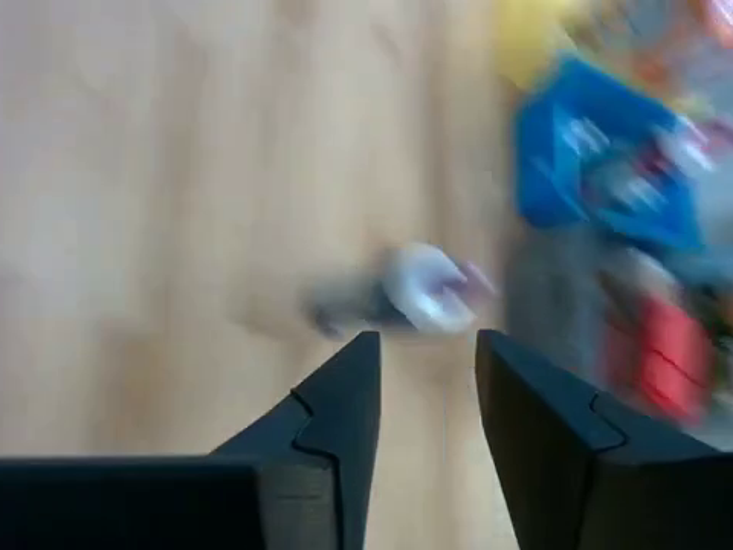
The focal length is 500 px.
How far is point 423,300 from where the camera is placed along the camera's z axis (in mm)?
195

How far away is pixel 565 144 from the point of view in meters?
0.339

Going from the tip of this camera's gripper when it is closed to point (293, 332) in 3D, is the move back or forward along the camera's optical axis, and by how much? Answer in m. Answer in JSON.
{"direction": "forward", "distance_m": 0.160}

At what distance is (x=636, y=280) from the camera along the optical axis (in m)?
0.331

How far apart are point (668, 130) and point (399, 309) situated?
0.255 meters

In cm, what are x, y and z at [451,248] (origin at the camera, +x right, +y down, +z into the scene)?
(5.7, -1.8, 33.1)

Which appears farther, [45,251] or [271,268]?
[271,268]

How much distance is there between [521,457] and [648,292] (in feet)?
0.903

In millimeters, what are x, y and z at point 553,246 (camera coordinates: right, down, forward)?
(113, -17, 295)

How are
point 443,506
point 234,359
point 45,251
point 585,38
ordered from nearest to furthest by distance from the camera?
point 45,251
point 234,359
point 443,506
point 585,38

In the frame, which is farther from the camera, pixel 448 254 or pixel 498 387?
pixel 448 254

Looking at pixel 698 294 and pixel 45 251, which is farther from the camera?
pixel 698 294

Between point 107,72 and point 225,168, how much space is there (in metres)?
0.068

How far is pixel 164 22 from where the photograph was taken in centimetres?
25.9

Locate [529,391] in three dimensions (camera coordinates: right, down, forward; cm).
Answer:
(2.5, 1.8, 7.5)

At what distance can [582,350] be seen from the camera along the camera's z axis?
0.874 ft

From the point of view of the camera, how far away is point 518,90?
0.389 meters

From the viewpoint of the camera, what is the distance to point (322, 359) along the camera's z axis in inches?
10.80

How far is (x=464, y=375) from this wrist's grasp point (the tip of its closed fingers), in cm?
22.2

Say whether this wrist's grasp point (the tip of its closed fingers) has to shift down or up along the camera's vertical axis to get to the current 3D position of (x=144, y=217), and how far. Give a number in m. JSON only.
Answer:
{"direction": "up", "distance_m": 0.045}

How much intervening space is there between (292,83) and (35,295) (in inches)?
6.76

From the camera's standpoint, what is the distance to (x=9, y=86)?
0.727 feet

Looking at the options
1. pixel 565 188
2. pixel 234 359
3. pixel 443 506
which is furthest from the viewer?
pixel 565 188

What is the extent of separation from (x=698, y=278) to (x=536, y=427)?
335mm

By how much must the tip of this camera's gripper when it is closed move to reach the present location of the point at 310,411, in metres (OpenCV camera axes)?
(-0.024, 0.001, -0.039)

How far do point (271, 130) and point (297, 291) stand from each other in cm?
9.1

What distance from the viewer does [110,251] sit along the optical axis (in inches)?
9.10
